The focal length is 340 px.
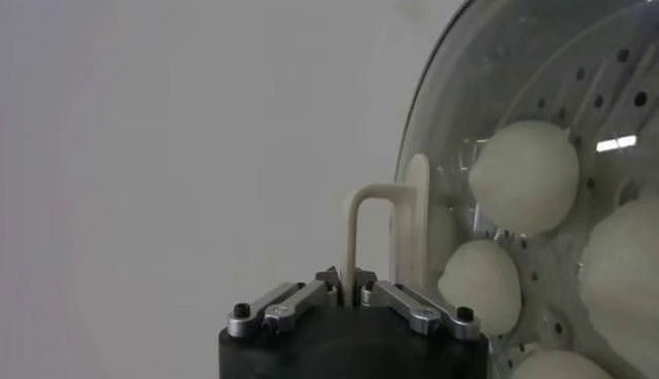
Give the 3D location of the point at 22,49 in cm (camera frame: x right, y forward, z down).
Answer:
(-47.2, 51.3, -21.5)

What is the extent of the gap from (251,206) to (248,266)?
0.287 ft

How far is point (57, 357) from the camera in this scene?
485 mm

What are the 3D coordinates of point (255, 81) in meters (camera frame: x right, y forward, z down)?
(-0.114, 0.512, -0.165)

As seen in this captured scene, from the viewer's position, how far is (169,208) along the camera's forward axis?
50.5 centimetres

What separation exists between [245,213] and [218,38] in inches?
10.76

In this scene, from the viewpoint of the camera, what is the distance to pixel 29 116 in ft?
1.669

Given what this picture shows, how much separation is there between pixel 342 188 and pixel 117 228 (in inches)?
13.39

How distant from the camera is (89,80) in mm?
515

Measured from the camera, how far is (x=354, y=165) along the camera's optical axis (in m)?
0.504

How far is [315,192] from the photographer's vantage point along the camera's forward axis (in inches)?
19.96

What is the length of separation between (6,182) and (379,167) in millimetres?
556

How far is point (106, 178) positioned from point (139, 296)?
0.182m

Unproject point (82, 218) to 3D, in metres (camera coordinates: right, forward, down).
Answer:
(-0.371, 0.501, 0.042)

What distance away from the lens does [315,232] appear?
0.502 metres

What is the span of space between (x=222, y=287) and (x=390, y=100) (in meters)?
0.372

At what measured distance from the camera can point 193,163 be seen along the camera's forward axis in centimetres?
51.0

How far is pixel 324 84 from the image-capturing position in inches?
20.06
